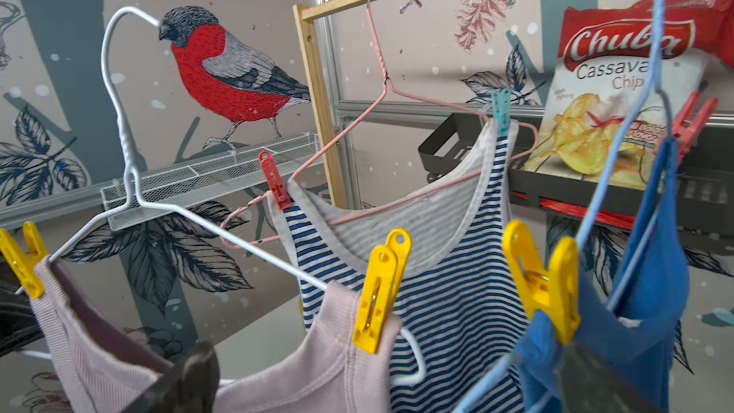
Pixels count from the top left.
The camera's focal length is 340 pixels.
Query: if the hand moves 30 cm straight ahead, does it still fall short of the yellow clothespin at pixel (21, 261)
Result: No
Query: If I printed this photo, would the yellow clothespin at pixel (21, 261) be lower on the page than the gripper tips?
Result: No
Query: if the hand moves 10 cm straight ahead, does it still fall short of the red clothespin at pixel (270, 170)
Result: Yes
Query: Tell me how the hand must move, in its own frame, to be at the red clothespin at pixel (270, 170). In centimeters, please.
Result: left: 11.6, then down: 7.0, then forward: 23.5
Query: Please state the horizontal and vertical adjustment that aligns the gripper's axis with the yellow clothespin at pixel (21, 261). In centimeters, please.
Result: left: 27.1, then down: 8.7
